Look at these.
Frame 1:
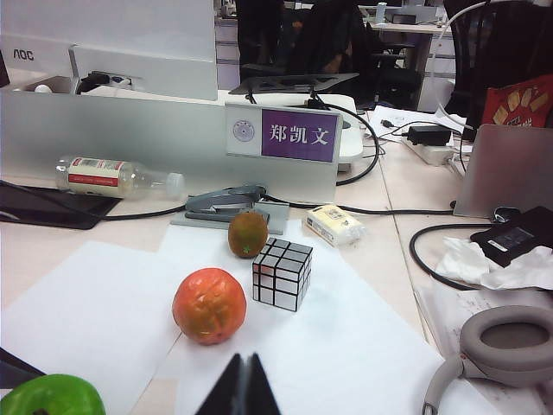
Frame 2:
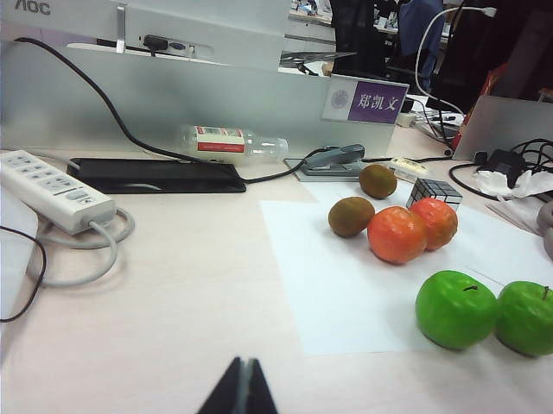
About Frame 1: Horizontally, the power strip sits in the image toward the right.
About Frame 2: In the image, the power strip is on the left.
